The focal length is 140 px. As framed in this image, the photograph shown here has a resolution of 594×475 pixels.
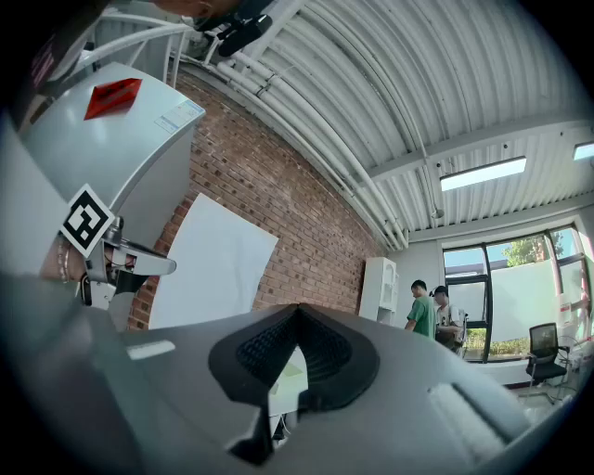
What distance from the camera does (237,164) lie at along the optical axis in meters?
0.95

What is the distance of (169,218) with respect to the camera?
583mm

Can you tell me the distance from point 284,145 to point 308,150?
260 mm

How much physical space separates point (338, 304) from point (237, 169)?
1636 millimetres

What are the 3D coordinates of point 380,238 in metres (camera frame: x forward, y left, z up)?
(2.569, -1.598, -0.067)

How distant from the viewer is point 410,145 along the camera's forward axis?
46.77 inches

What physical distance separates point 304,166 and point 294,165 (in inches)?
6.21

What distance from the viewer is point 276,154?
1.21 m

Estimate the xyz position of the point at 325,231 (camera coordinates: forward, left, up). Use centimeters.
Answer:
(148.0, -27.3, 4.4)

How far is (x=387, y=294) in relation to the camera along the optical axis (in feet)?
5.37

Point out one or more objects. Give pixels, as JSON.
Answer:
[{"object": "sheet", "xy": [215, 270]}]

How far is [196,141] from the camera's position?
29.77 inches

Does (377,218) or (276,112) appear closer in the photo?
(276,112)

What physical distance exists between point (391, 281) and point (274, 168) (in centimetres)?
206.7

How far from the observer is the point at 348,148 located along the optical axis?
1212mm

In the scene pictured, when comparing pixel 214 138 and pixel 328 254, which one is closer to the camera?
pixel 214 138

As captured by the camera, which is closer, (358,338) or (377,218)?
(358,338)

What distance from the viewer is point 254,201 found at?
101.0cm
